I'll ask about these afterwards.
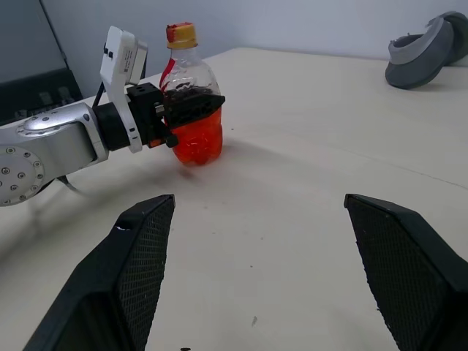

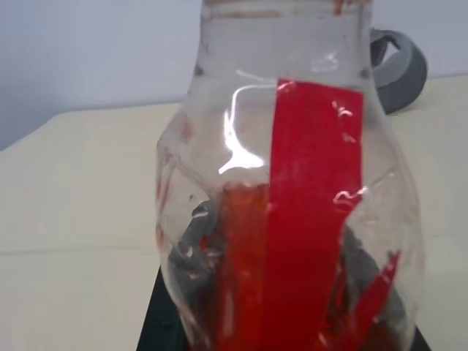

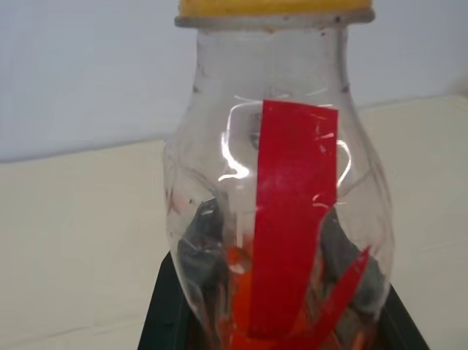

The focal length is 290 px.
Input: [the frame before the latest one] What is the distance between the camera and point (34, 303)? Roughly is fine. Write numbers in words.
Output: twenty centimetres
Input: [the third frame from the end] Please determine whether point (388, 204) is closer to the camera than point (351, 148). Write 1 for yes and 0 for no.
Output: 1
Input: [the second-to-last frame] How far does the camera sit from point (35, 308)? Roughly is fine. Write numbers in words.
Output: twenty centimetres
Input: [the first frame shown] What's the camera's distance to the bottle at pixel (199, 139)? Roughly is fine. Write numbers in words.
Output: thirty-three centimetres
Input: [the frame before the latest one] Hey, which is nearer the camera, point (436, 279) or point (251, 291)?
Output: point (251, 291)
